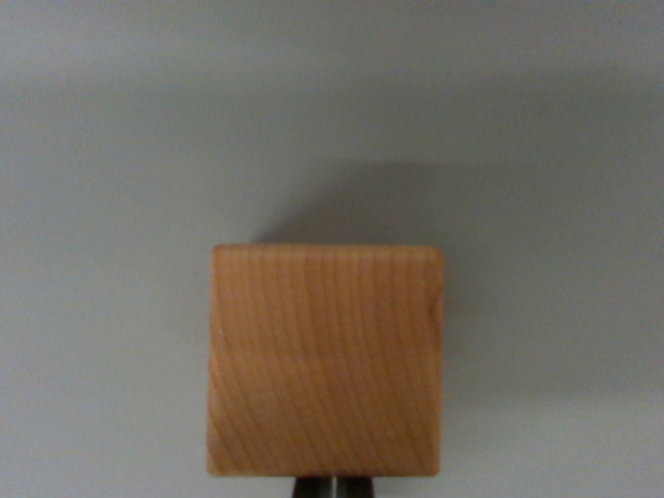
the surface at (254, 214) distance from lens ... 16 centimeters
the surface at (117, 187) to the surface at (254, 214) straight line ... 3 centimeters
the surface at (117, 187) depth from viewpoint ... 16 centimeters
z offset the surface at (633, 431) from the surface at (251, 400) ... 5 centimeters
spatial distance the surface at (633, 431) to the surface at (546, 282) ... 4 centimeters
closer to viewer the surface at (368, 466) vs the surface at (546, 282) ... The surface at (368, 466)
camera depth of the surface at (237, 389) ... 12 centimeters
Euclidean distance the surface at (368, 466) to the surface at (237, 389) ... 3 centimeters
